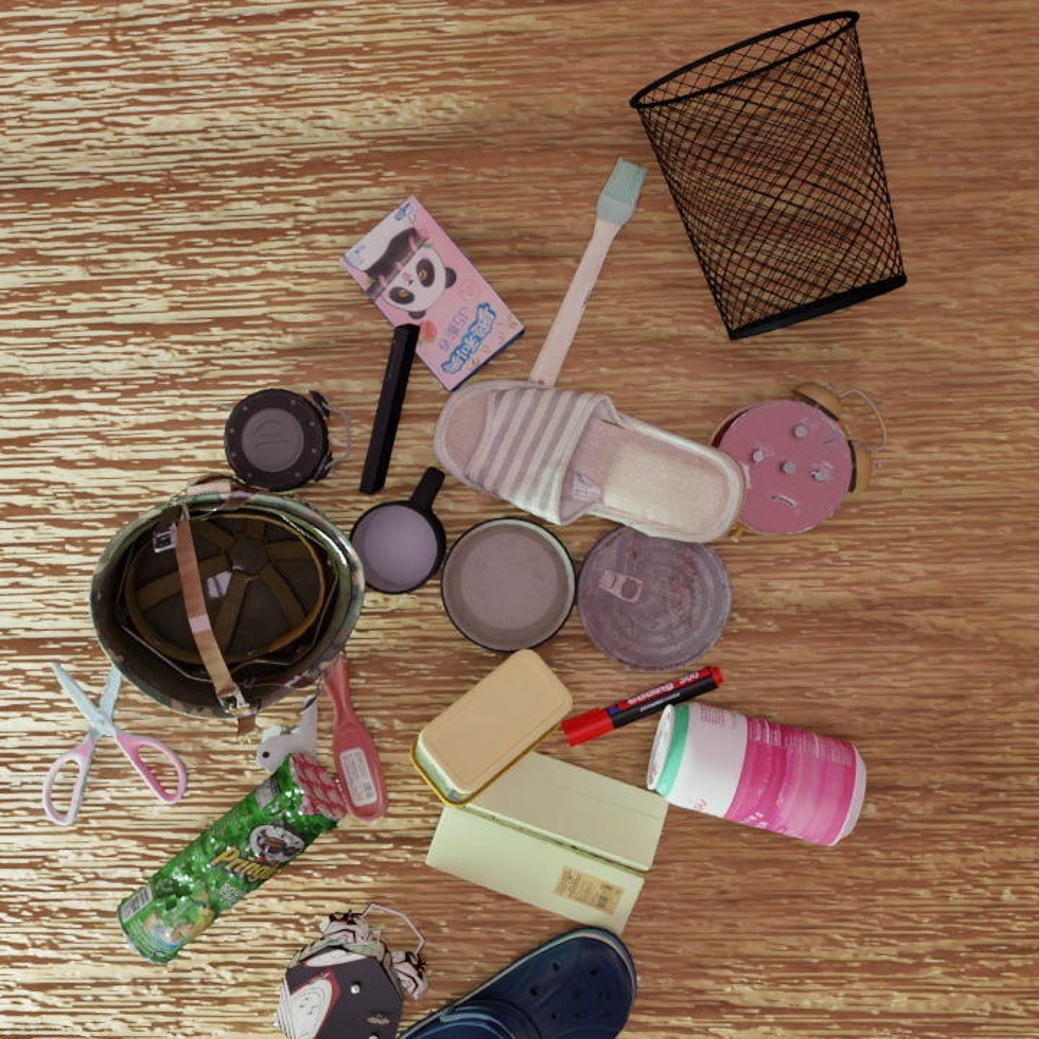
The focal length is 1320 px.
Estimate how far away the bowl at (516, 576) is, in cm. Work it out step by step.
Endpoints: (505, 517), (505, 653)
Physical size: about 11.8 cm
Apparent size = 653 - 517 = 136 px
Depth = focal length * physical size / apparent size = 1320 * 11.8 / 136 = 114.5 cm
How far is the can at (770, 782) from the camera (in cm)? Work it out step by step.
Endpoints: (653, 745), (864, 802)
Physical size: about 18.5 cm
Apparent size = sqrt((864 - 653)^2 + (802 - 745)^2) = 219 px
Depth = focal length * physical size / apparent size = 1320 * 18.5 / 219 = 111.5 cm
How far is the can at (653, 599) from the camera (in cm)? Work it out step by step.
Endpoints: (576, 599), (732, 599)
Physical size: about 13.5 cm
Apparent size = 732 - 576 = 156 px
Depth = focal length * physical size / apparent size = 1320 * 13.5 / 156 = 114.2 cm
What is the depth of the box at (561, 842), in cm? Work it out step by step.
Endpoints: (442, 808), (644, 880)
Physical size: about 18.9 cm
Apparent size = sqrt((644 - 442)^2 + (880 - 808)^2) = 214 px
Depth = focal length * physical size / apparent size = 1320 * 18.9 / 214 = 116.6 cm
